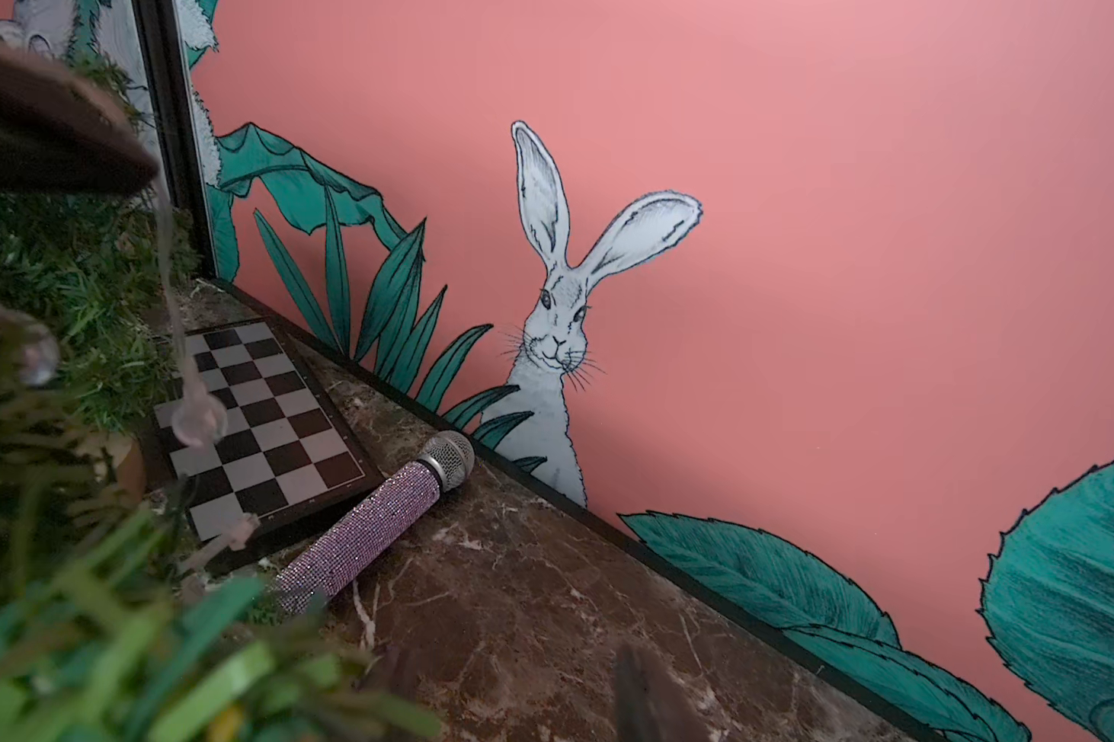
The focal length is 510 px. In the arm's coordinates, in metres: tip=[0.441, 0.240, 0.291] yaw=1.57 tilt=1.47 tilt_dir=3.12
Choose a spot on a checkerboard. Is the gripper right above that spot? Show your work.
Checkerboard: at (282, 460)
Going straight down, the gripper lands: below the image
Gap right in the image ≈ -0.154 m
Gap up in the image ≈ 0.286 m
Image right, in the arm's axes = (cos(yaw), sin(yaw)) = (cos(1.57), sin(1.57)) = (0.001, 1.000)
Image up, in the arm's axes = (-sin(yaw), cos(yaw)) = (-1.000, 0.001)
Move = gap right * image right + gap up * image up = -0.154 * (0.001, 1.000) + 0.286 * (-1.000, 0.001) = (-0.286, -0.154) m
Goal = tip + move = (0.441, 0.240) + (-0.286, -0.154) = (0.155, 0.086) m
Distance to move = sqrt((-0.286)^2 + (-0.154)^2) = 0.325 m
Lined up (within 0.02 m)? 0.325 >= 0.02, so no
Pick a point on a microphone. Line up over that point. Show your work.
Microphone: at (363, 533)
Going straight down, the gripper lands: below the image
Gap right in the image ≈ -0.069 m
Gap up in the image ≈ 0.221 m
Image right, in the arm's axes = (cos(yaw), sin(yaw)) = (cos(1.57), sin(1.57)) = (0.001, 1.000)
Image up, in the arm's axes = (-sin(yaw), cos(yaw)) = (-1.000, 0.001)
Move = gap right * image right + gap up * image up = -0.069 * (0.001, 1.000) + 0.221 * (-1.000, 0.001) = (-0.221, -0.069) m
Goal = tip + move = (0.441, 0.240) + (-0.221, -0.069) = (0.220, 0.171) m
Distance to move = sqrt((-0.221)^2 + (-0.069)^2) = 0.232 m
Lined up already (within 0.02 m)? 0.232 >= 0.02, so no
